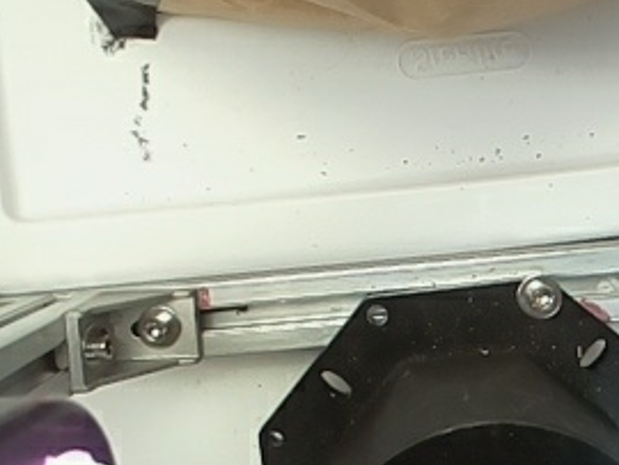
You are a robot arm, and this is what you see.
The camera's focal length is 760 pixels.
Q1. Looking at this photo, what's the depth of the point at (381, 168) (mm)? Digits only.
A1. 284

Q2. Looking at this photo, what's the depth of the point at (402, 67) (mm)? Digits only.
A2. 282

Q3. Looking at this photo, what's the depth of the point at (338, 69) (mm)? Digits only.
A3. 284

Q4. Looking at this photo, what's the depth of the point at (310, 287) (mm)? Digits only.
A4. 288

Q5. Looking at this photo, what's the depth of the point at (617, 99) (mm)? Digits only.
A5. 276

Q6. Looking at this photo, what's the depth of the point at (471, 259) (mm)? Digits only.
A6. 283

